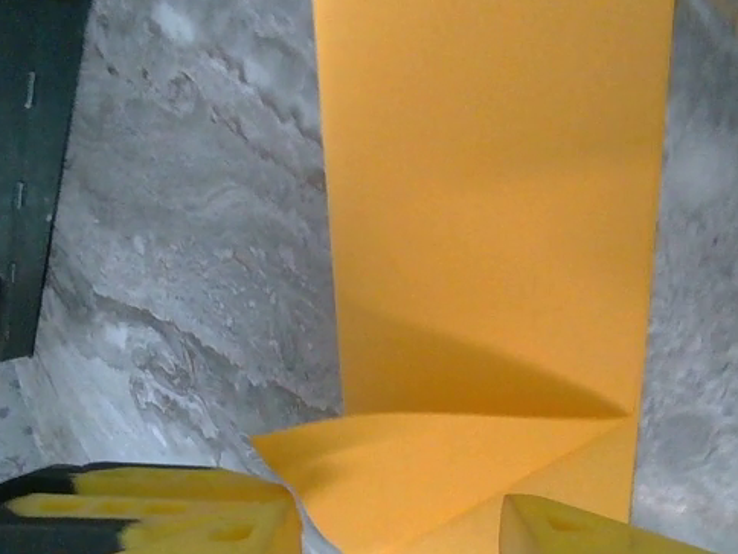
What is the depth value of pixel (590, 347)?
133 mm

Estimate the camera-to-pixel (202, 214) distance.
250 mm

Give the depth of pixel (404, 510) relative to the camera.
182 mm

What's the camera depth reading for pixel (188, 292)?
275 mm

